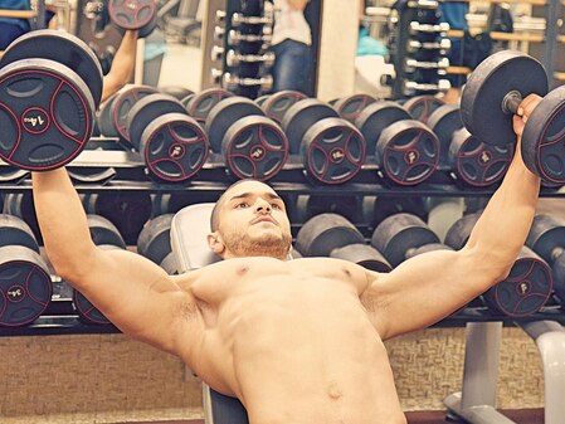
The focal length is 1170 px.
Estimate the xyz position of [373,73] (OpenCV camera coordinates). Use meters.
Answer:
(0.42, -0.65, 5.49)

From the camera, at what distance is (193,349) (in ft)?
8.91

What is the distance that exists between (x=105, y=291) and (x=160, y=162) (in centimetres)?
118

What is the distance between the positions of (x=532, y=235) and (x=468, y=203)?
100cm

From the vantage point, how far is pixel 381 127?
4360 millimetres

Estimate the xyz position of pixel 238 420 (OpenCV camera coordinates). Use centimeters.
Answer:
(-10, 48, 270)

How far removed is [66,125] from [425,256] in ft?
3.21

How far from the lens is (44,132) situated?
90.9 inches

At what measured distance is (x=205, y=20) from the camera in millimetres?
5683

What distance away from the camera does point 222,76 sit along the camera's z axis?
5229 mm

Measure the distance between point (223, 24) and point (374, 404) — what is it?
2.96 m

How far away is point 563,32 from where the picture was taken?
16.0 ft

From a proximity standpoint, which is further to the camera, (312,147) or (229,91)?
(229,91)

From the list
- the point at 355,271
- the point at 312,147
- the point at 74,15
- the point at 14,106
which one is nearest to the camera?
the point at 14,106

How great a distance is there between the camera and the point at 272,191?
9.75 feet

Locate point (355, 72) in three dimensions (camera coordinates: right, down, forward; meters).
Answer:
(0.35, -0.66, 5.55)

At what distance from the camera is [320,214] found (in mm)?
4292

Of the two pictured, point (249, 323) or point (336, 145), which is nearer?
point (249, 323)

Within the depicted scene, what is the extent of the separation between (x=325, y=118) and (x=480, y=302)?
0.81 m

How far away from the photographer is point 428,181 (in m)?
4.01

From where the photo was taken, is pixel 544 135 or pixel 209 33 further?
pixel 209 33

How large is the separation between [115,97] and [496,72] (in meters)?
2.44

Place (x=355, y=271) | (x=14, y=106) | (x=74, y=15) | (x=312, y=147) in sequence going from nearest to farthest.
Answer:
(x=14, y=106)
(x=355, y=271)
(x=312, y=147)
(x=74, y=15)
